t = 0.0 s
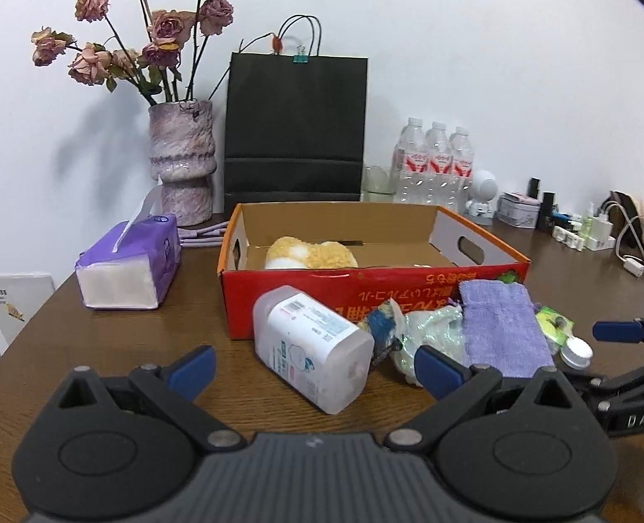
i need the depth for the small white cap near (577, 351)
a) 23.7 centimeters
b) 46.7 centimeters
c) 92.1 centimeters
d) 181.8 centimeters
a
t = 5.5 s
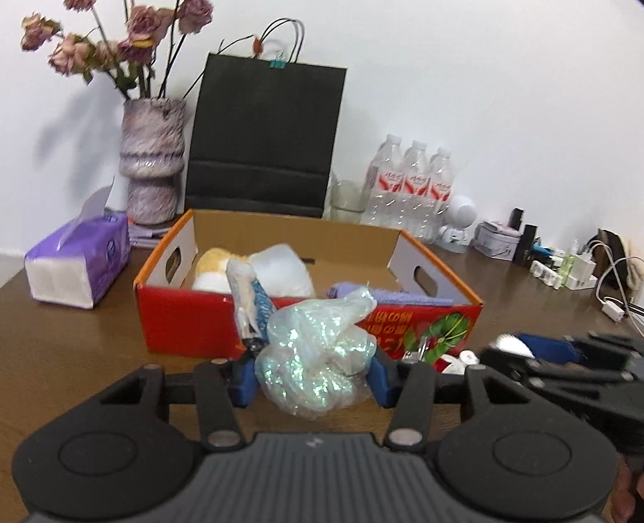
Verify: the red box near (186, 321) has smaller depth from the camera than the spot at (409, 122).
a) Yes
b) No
a
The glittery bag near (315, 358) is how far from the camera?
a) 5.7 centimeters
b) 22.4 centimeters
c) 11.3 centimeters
c
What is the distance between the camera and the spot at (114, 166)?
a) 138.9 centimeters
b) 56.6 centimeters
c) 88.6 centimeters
b
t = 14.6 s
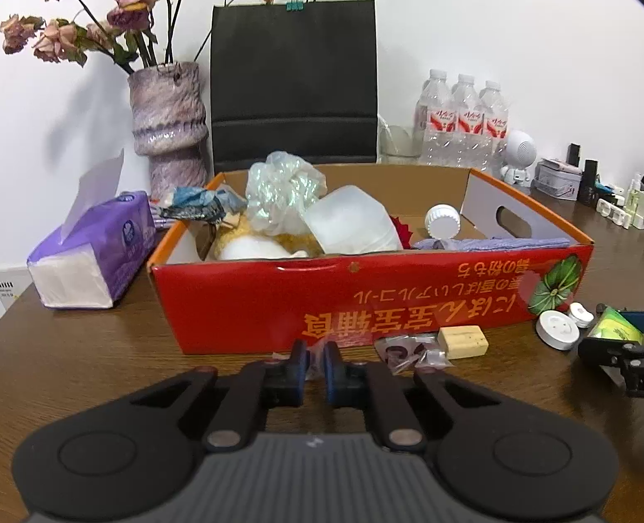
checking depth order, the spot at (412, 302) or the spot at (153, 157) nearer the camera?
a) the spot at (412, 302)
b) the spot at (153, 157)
a
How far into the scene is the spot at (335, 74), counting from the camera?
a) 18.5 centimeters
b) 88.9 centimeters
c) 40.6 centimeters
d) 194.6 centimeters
c
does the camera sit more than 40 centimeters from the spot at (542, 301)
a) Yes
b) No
b
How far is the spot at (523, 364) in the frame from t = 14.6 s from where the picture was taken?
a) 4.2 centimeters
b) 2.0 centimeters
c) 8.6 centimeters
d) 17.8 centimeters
d
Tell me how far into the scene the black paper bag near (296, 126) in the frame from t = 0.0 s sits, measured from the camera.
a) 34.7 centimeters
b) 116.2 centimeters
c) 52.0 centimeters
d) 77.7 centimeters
c
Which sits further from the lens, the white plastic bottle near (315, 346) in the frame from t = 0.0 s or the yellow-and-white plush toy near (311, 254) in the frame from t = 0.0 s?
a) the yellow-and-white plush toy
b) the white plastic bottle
a
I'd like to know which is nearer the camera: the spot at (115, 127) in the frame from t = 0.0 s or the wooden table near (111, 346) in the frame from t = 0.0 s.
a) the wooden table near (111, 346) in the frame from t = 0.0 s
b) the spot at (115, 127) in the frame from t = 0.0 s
a
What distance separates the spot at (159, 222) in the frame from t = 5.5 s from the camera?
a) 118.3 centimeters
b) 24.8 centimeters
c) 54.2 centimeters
c
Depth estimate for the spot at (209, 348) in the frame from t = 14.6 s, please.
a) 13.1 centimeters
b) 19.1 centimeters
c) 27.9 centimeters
b
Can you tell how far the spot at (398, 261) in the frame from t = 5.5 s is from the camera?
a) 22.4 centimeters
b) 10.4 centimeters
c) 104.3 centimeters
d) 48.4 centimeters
d
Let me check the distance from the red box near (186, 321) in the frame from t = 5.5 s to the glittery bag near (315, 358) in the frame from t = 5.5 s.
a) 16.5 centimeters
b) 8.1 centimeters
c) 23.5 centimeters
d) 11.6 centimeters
a
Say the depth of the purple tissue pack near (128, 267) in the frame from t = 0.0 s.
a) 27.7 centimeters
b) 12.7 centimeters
a
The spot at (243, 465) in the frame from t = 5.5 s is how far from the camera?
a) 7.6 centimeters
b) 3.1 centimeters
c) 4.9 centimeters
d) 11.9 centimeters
c
